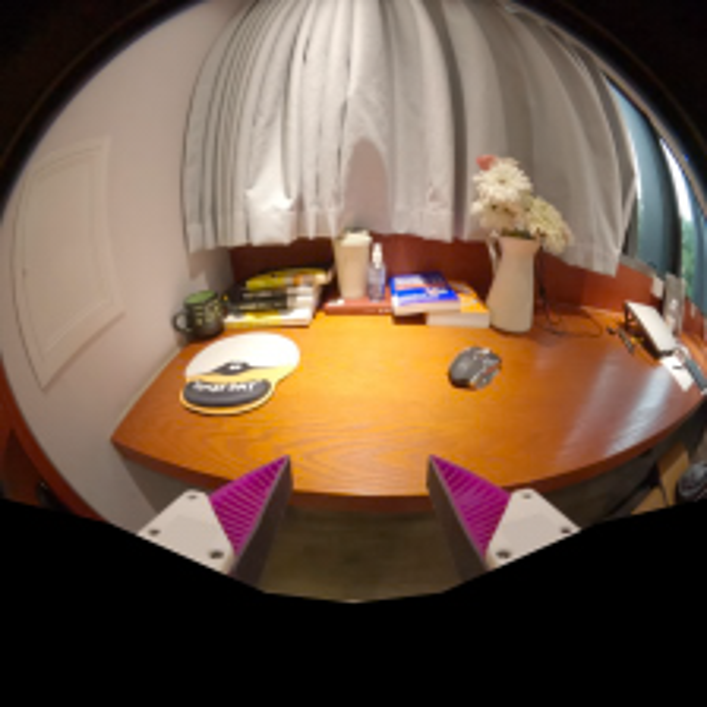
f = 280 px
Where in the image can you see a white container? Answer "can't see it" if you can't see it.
355,266

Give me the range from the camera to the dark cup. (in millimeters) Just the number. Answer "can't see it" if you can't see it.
537

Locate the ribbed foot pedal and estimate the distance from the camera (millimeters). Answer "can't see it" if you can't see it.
can't see it

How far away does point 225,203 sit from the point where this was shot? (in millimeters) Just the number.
495

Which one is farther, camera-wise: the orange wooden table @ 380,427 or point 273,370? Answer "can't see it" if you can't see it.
point 273,370

